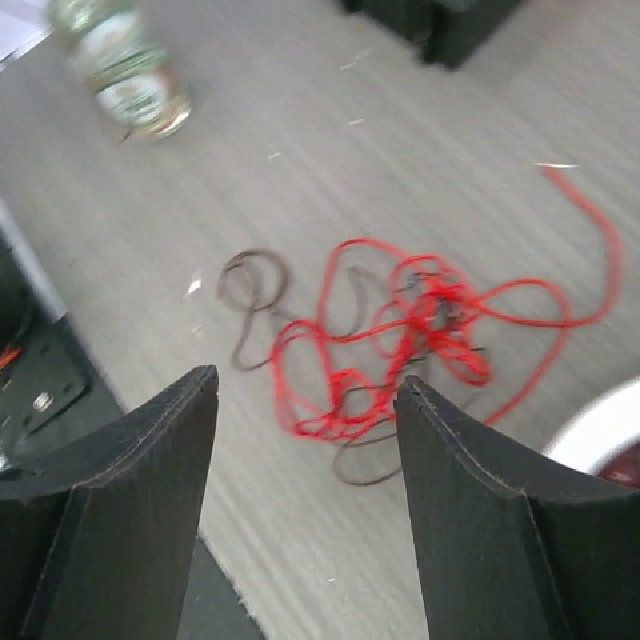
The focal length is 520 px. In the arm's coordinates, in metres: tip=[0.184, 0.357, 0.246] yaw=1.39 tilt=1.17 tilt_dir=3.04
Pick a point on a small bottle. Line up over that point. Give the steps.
Small bottle: pixel (112, 50)
Spot straight below the gripper: (368, 437)
Offset right in the picture ~ -0.163 m
Offset up in the picture ~ 0.260 m
Picture right, in the arm's axes = (cos(yaw), sin(yaw)) = (cos(1.39), sin(1.39)) = (0.180, 0.984)
Picture up, in the arm's axes = (-sin(yaw), cos(yaw)) = (-0.984, 0.180)
Move = offset right * picture right + offset up * picture up = -0.163 * (0.180, 0.984) + 0.260 * (-0.984, 0.180) = (-0.285, -0.114) m
New position = tip + move = (0.184, 0.357) + (-0.285, -0.114) = (-0.101, 0.243) m
Distance to move = sqrt((-0.285)**2 + (-0.114)**2) = 0.307 m
Lined up to begin with (within 0.02 m)? 0.307 >= 0.02, so no
